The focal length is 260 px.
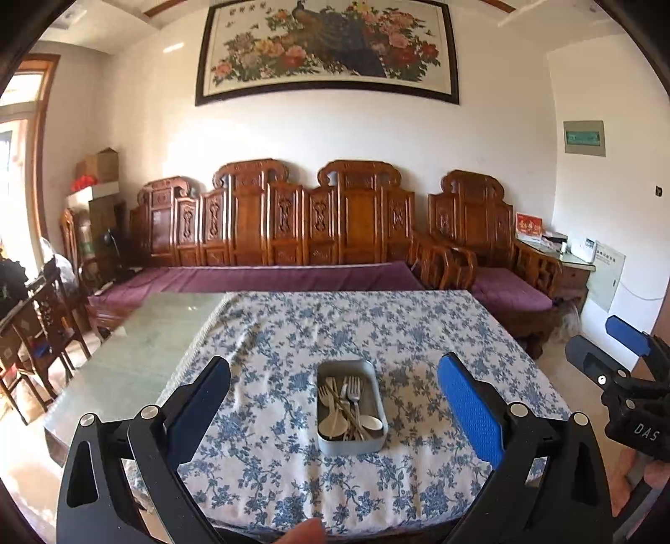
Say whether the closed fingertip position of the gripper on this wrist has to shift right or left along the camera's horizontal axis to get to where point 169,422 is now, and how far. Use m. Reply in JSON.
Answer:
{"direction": "left", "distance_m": 0.054}

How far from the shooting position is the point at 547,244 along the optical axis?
1.462 metres

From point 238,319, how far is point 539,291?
1680 millimetres

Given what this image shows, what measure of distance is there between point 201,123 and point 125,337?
1.500m

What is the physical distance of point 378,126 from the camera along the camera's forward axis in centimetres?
141.7

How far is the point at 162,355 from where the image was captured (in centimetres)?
60.1

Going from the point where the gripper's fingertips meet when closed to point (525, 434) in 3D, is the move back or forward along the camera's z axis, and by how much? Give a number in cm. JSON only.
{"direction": "back", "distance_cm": 7.7}

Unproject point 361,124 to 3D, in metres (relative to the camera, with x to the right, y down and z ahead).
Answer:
(0.168, -1.025, 1.415)

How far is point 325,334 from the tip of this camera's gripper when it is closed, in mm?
623

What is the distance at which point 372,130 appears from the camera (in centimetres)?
143.1

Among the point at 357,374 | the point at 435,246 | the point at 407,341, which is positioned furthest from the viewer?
the point at 435,246

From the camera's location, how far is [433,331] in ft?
2.451

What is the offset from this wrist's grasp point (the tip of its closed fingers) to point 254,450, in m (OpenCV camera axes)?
(-0.146, 0.268, 0.253)

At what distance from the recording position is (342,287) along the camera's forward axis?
1.294 meters

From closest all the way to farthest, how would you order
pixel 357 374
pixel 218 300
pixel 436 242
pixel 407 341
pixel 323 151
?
pixel 357 374 → pixel 407 341 → pixel 218 300 → pixel 436 242 → pixel 323 151

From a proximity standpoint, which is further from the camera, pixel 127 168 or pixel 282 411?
pixel 127 168

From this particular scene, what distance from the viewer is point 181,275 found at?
1433mm

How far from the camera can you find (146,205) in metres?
1.509

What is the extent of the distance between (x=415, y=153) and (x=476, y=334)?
127.5cm

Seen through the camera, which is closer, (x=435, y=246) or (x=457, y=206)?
(x=435, y=246)

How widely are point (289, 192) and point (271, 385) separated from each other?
1.280 metres

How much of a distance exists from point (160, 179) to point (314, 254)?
51.52 inches

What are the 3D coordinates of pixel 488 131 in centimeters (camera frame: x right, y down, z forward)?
(111.3, -111.0, 137.6)

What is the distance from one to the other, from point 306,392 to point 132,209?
2.009 meters

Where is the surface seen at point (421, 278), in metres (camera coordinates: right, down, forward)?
(0.486, -0.033, 1.398)

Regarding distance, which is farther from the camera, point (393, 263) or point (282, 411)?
point (393, 263)

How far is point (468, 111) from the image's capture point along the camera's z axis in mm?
1330
